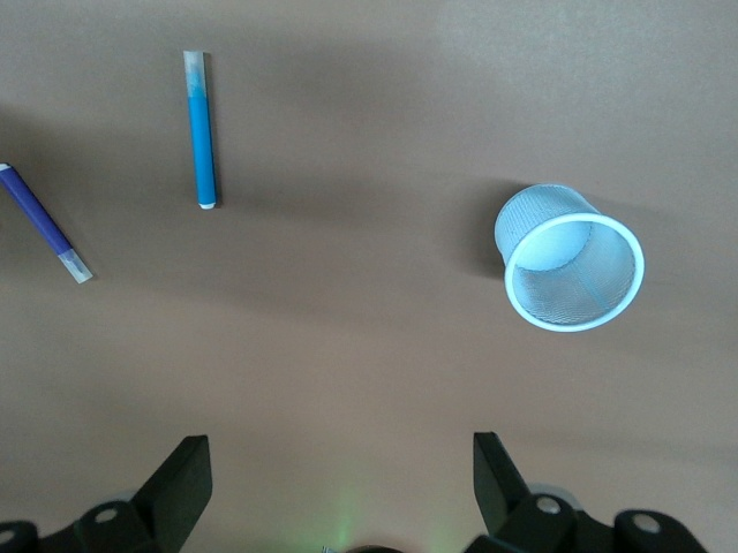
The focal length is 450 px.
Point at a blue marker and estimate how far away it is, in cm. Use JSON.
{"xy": [193, 58], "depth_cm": 35.8}
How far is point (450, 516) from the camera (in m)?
0.58
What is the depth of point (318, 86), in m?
0.36
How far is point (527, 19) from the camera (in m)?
0.32
